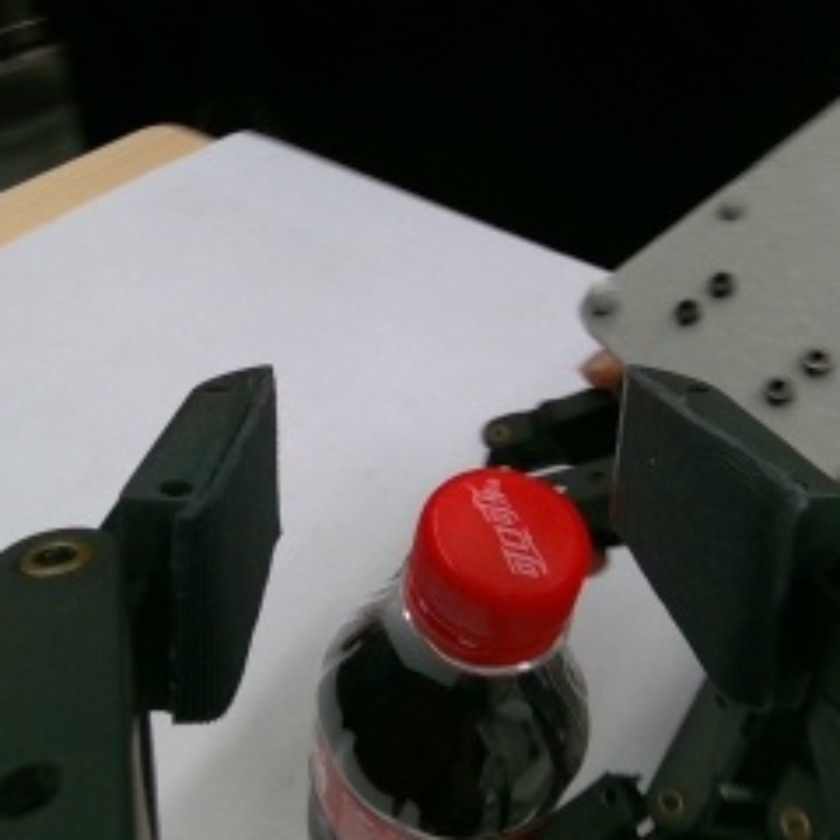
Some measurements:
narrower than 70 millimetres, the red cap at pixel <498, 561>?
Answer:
yes
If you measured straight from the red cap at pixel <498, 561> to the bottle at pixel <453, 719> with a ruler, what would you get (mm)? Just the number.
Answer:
40
